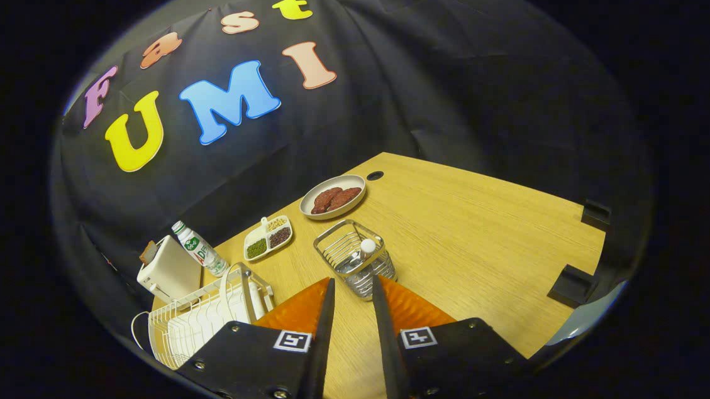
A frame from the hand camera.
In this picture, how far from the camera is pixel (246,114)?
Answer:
64.6 centimeters
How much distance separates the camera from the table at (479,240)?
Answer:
27.6 centimeters
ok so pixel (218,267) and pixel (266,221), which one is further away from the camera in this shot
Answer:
Pixel (266,221)
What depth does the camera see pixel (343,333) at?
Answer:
22.8 centimeters
